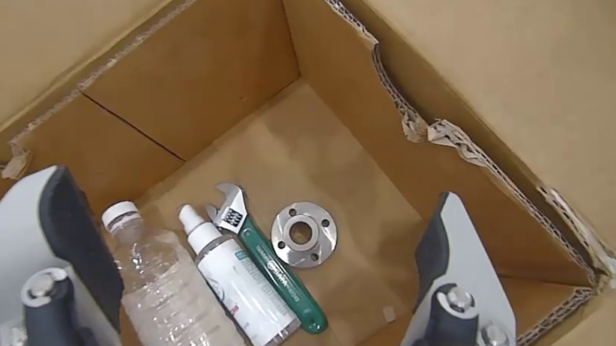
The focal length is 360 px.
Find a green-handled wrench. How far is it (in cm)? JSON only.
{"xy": [231, 216], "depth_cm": 32.7}
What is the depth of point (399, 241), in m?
0.295
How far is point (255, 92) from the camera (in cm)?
32.7
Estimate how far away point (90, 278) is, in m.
0.091
